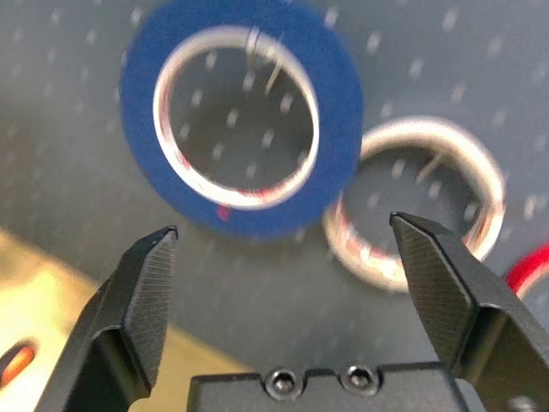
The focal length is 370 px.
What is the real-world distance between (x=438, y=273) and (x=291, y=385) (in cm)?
5.2

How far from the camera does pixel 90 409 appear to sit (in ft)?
0.226

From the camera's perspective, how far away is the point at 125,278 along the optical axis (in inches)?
3.64

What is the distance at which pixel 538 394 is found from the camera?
6.8 cm

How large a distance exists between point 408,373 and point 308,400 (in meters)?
0.019

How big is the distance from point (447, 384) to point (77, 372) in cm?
6.6

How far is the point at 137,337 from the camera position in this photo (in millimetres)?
83

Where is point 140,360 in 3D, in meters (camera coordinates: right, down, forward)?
(-0.031, 0.036, 0.084)

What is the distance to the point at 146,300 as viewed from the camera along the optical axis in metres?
0.092

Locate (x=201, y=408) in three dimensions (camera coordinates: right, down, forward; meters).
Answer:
(-0.012, 0.034, 0.061)

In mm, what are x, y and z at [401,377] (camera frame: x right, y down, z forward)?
(22, 30, 65)

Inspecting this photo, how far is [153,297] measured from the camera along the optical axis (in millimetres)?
99

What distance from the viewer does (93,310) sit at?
85mm

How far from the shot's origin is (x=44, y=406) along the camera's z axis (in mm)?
63

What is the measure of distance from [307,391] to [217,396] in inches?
0.61

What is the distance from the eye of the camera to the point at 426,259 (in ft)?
0.344

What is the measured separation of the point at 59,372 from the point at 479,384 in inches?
3.56
